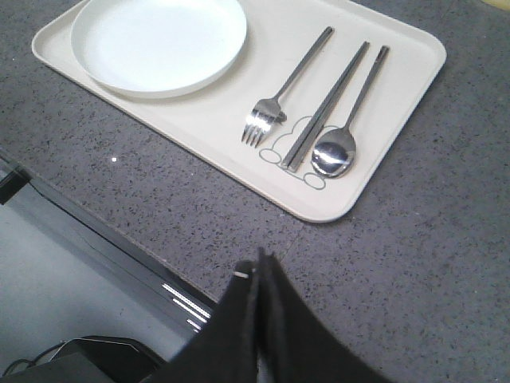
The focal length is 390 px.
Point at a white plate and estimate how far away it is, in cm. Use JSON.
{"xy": [146, 48], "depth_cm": 42.5}
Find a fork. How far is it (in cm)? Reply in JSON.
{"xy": [266, 113], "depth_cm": 36.8}
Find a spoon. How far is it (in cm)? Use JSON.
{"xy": [333, 153], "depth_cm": 35.0}
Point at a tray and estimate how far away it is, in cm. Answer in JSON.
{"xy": [204, 120], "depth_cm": 37.9}
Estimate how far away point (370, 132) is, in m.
0.372
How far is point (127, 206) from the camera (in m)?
0.333
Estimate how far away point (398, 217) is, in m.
0.329
